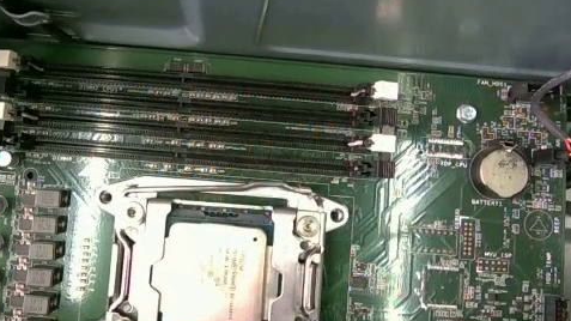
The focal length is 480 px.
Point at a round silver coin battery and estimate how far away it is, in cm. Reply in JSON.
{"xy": [502, 170], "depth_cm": 19.0}
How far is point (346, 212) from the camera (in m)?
0.193
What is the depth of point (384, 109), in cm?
18.2
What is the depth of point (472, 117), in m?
0.197
